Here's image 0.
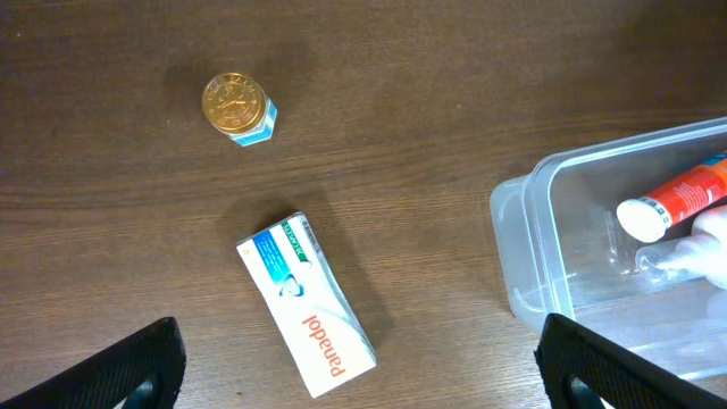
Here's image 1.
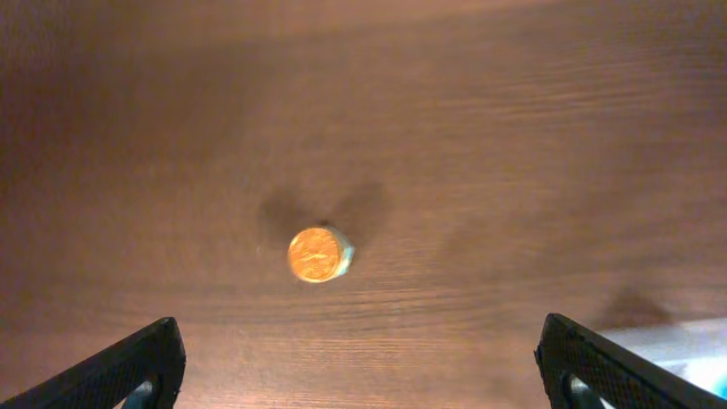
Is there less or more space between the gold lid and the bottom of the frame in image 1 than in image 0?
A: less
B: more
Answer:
A
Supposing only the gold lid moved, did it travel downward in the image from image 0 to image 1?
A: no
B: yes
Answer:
B
